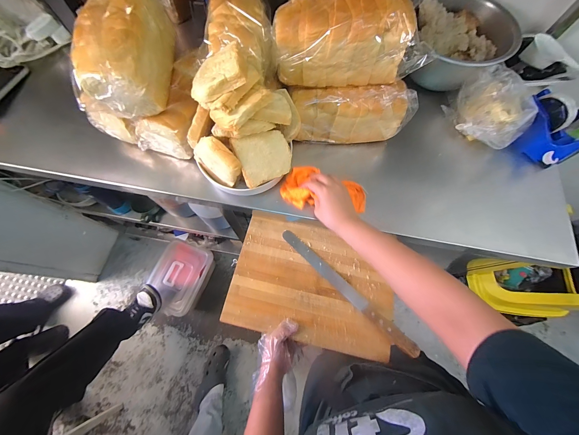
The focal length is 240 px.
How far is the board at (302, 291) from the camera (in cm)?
54.7
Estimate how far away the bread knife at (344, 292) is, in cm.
54.2
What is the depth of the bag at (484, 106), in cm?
54.0
